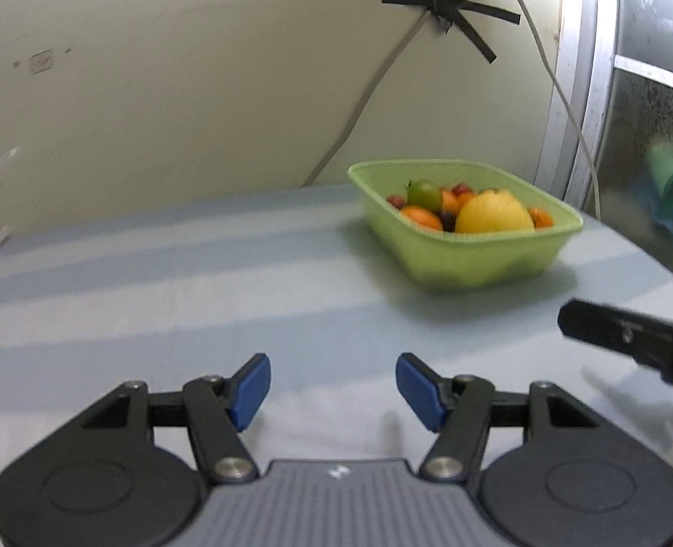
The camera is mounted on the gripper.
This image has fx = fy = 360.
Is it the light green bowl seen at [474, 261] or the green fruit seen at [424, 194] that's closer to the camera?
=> The light green bowl.
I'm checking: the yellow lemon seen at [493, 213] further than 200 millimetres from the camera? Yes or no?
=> Yes.
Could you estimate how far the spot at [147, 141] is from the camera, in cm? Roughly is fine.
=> About 35 centimetres.
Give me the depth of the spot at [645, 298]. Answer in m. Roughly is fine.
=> About 0.24 metres.
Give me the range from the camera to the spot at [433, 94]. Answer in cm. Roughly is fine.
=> About 43 centimetres.
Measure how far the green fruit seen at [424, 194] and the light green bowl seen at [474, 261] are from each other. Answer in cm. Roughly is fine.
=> About 8 centimetres.
